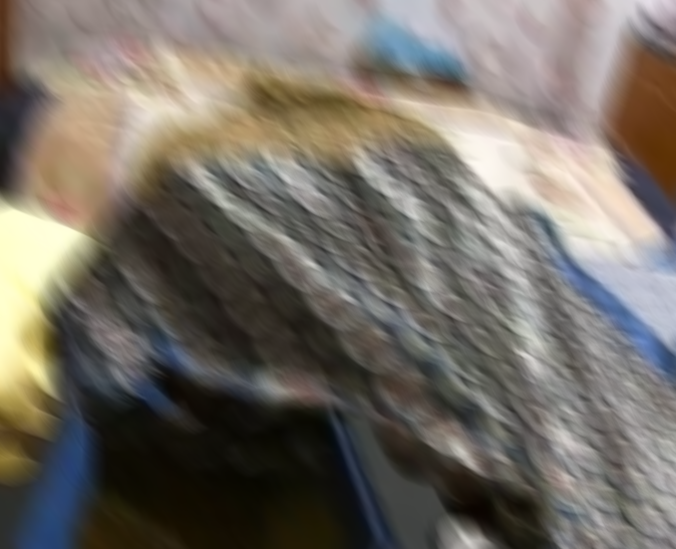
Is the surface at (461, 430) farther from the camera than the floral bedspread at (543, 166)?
No.
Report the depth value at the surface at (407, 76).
About 1914 mm.
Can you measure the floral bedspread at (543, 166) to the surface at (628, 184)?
About 289 mm.
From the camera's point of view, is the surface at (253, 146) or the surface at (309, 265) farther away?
The surface at (253, 146).
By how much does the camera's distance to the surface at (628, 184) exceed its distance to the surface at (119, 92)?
About 369 mm.
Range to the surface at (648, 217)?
About 1284 mm.
